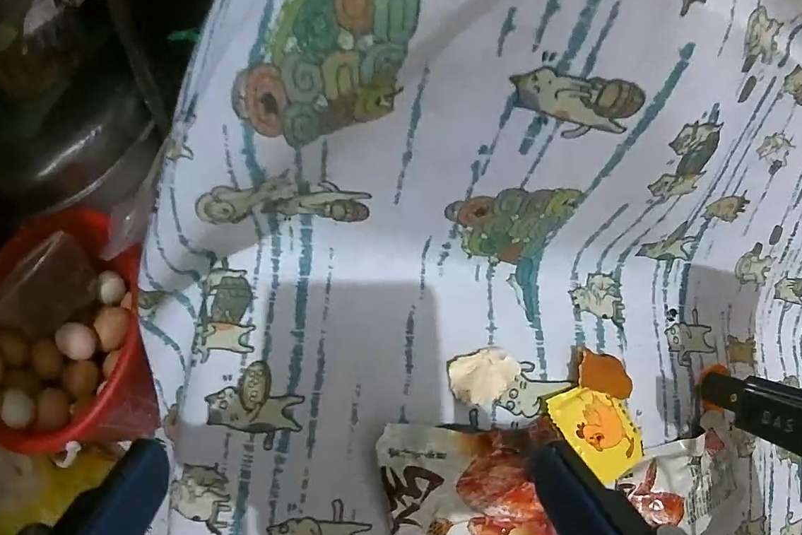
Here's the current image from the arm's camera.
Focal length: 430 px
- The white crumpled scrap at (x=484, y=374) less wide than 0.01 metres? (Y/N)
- N
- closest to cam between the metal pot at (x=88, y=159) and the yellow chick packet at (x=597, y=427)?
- The yellow chick packet
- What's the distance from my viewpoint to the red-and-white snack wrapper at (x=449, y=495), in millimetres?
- About 190 millimetres
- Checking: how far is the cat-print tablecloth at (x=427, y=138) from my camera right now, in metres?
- About 0.163 metres
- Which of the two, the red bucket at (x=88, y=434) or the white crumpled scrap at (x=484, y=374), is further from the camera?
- The red bucket
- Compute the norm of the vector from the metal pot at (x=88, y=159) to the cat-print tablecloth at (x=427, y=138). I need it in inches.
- About 14.0 inches
